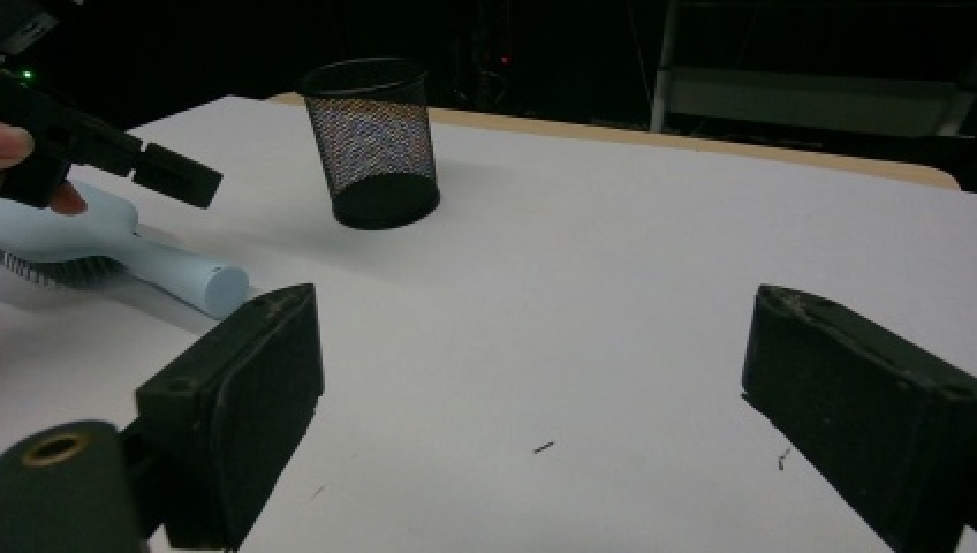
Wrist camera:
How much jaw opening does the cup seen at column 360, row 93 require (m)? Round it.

0.07 m.

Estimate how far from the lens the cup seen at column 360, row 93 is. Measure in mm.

300 mm.

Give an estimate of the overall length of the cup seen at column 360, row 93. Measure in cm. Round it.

12 cm.

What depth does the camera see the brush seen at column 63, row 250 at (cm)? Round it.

30 cm.

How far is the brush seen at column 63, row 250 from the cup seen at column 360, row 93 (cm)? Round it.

20 cm.

